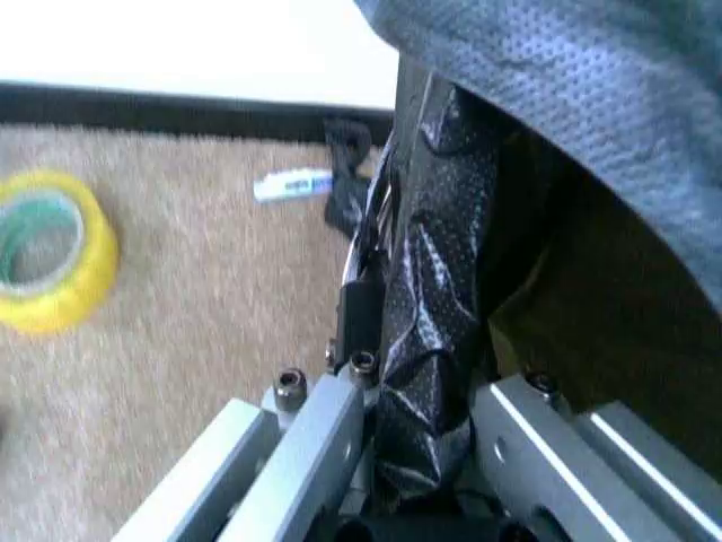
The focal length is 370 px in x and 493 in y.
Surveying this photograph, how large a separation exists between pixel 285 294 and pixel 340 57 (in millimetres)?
213

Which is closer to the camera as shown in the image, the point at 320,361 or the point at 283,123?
the point at 320,361

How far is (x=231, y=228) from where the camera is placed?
0.441 meters

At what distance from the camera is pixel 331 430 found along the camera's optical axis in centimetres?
7.5

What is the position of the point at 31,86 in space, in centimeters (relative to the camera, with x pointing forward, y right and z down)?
(39.4, -35.9, -15.3)

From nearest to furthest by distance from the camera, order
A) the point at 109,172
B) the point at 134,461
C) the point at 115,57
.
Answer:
1. the point at 134,461
2. the point at 115,57
3. the point at 109,172

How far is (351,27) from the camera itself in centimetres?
38.9

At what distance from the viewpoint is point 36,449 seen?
33.0cm

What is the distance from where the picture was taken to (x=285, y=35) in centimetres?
38.7

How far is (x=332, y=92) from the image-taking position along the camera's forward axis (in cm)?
44.9

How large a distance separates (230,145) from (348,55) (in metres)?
0.178

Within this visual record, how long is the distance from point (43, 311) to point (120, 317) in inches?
2.46

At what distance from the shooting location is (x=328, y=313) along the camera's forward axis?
1.413 ft

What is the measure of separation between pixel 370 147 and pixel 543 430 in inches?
17.55

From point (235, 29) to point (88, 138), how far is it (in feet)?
0.724

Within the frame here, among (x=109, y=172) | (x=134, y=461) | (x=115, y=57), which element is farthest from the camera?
(x=109, y=172)

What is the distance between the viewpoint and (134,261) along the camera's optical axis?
1.327 feet

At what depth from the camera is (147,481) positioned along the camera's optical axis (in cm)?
33.9

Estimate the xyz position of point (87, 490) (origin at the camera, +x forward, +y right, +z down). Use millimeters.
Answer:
(328, -248, 148)

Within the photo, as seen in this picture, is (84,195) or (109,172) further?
(109,172)

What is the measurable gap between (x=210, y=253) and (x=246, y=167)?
100mm

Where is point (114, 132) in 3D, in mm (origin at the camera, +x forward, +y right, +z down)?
(447, -304, -130)

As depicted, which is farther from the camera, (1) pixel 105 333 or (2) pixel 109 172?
(2) pixel 109 172
